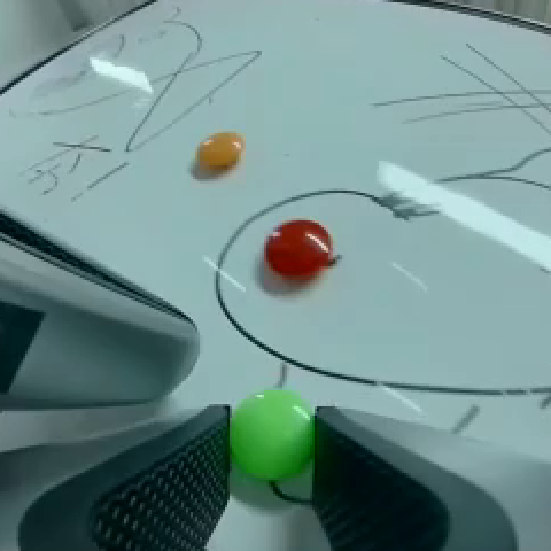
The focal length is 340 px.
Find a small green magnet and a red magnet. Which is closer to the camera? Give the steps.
Small green magnet: at (272, 428), depth ≈ 10.2 cm
Red magnet: at (297, 253), depth ≈ 13.9 cm
Depths: 10.2 < 13.9
Closer: small green magnet
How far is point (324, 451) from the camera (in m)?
0.095
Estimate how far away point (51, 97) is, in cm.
33.5
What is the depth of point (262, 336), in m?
0.132
